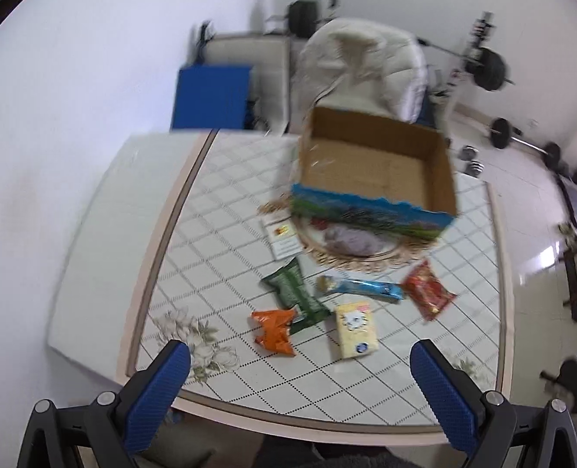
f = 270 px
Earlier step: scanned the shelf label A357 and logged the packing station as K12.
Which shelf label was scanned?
The scanned shelf label was A357.
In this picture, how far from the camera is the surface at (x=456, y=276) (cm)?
50.2 cm
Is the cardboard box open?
Yes, it's open.
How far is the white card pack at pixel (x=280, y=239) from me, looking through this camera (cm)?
54.6 cm
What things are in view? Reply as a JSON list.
["table", "patterned tabletop", "open cardboard box", "white packet", "purple-grey packet", "green packet", "blue packet", "dark red packet", "orange packet", "yellow packet", "chair", "dumbbells", "blue gripper fingers"]
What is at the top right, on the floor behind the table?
Dumbbells or barbell weights.
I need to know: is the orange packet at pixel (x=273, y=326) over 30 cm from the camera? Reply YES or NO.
YES
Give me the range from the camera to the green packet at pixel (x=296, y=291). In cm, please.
45.8 cm
